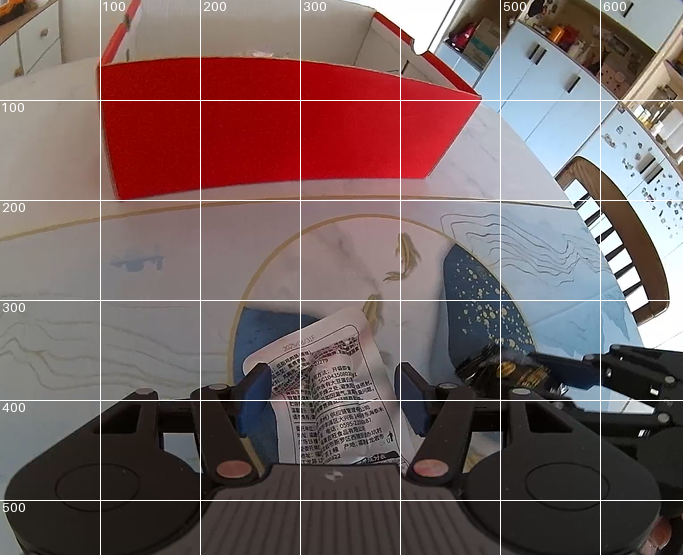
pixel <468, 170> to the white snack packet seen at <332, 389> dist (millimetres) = 328
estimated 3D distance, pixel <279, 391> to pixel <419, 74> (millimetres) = 311
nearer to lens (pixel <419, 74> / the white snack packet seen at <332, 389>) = white snack packet seen at <332, 389>
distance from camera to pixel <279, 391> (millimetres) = 153
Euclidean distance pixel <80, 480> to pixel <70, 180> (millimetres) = 250
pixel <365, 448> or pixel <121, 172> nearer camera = pixel <365, 448>
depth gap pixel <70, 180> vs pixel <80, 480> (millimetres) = 149
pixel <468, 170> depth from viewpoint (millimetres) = 370
